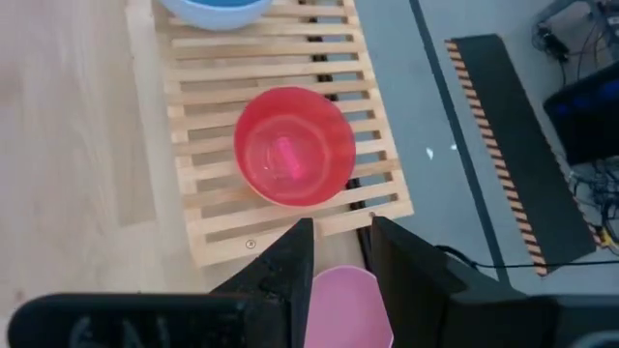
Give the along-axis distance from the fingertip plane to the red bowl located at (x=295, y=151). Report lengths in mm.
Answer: 232 millimeters.
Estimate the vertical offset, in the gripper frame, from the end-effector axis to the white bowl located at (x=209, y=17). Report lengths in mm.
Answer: 90 millimeters up.
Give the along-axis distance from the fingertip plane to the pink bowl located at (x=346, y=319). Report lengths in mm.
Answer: 277 millimeters.
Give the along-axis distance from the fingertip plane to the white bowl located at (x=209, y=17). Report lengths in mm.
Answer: 220 millimeters.
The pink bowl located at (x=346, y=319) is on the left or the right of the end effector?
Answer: Right.
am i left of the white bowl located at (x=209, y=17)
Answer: No.
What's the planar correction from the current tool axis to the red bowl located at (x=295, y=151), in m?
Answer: 0.028 meters left, then 0.040 meters down.
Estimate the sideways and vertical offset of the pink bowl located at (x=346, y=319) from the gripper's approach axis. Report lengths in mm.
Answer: 44 millimeters right, then 323 millimeters down.
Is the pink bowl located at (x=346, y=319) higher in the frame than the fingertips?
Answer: No.
